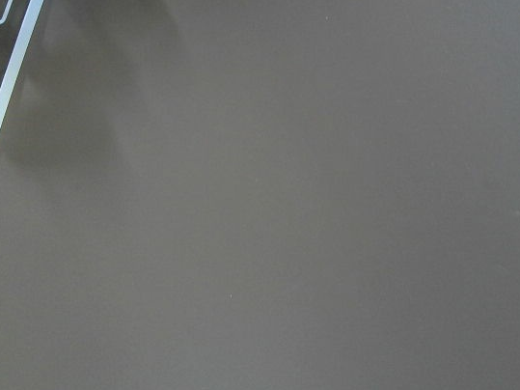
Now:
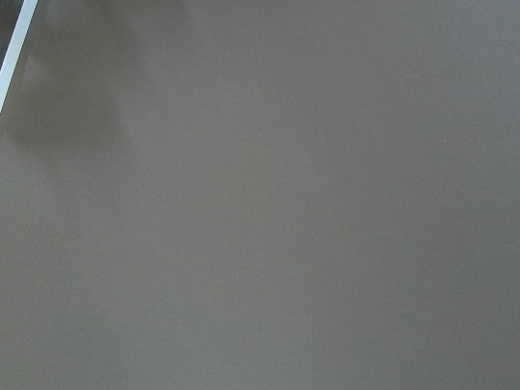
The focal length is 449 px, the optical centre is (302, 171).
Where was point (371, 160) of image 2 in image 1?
[360, 182]
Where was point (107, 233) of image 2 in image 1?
[103, 253]
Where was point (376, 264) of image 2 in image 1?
[365, 283]
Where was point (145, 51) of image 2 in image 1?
[139, 75]
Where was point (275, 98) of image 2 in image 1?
[266, 121]
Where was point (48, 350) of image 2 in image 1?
[45, 368]
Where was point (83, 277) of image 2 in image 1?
[79, 296]
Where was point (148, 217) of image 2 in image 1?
[142, 237]
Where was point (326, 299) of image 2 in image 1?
[317, 318]
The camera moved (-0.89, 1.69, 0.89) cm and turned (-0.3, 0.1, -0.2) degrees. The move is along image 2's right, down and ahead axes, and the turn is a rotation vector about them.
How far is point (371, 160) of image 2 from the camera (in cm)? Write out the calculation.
In image 1: (360, 182)
Lens distortion: small
Without the rotation = (360, 182) rotated by (0.3, -0.1, 0.2) degrees = (359, 180)
Parallax in y = 180 - 160 = 20 px
Pixels from centre = 180 - 171 = 9 px
Depth = (focal length * move down - pixels from centre * move ahead) / parallax = (449 * 1.69 - 9 * 0.89) / 20 = (758.81 - 8.01) / 20 = 750.8 / 20 = 37.5 cm
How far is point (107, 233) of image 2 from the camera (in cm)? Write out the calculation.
In image 1: (103, 253)
Lens distortion: small
Without the rotation = (103, 253) rotated by (0.3, -0.1, 0.2) degrees = (102, 250)
Parallax in y = 250 - 233 = 17 px
Pixels from centre = 250 - 171 = 79 px
Depth = (focal length * move down - pixels from centre * move ahead) / parallax = (449 * 1.69 - 79 * 0.89) / 17 = (758.81 - 70.31) / 17 = 688.5 / 17 = 40.5 cm
